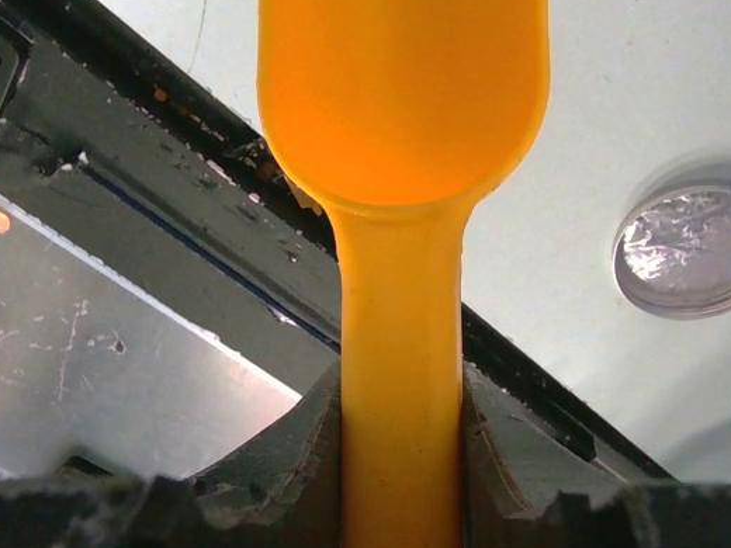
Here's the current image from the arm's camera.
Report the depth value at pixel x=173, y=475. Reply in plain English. The depth of pixel x=173, y=475 is 580 mm.
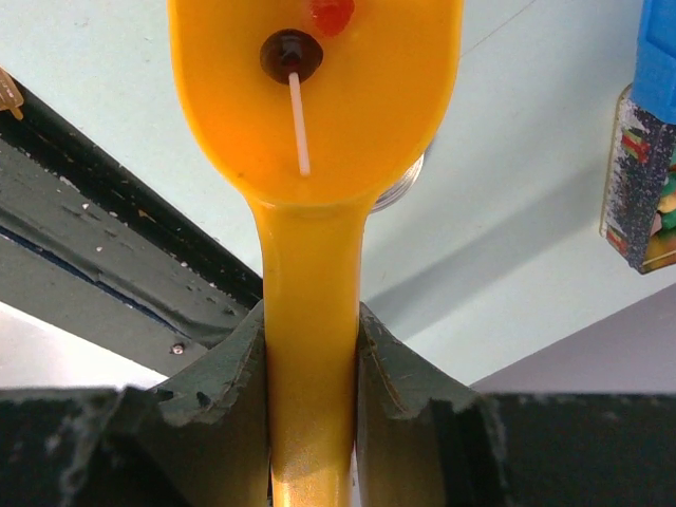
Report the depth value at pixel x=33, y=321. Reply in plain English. The depth of pixel x=33, y=321 is 344 mm.
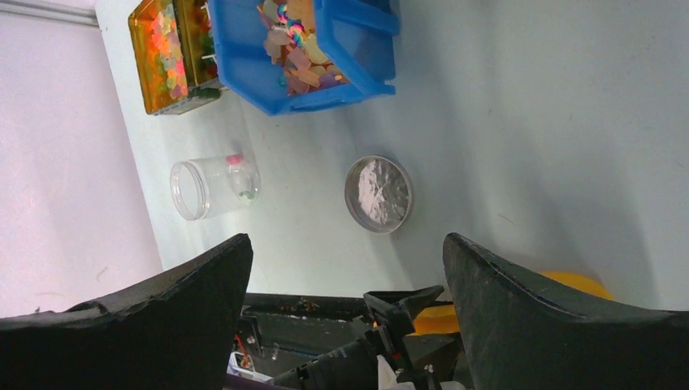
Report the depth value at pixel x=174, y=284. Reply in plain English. The depth of pixel x=174, y=284 is 90 mm.
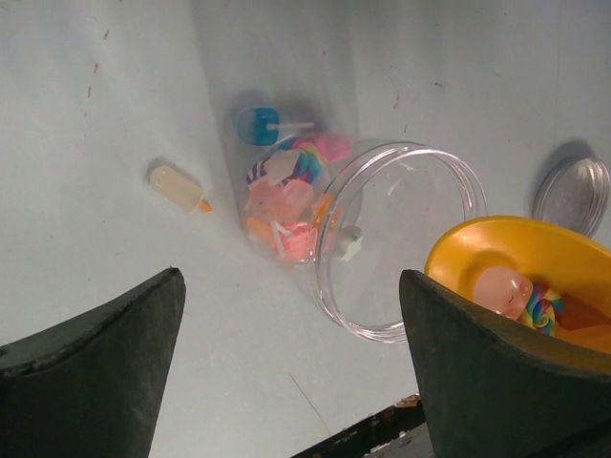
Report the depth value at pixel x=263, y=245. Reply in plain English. The depth of pixel x=263, y=245 is 244 mm.
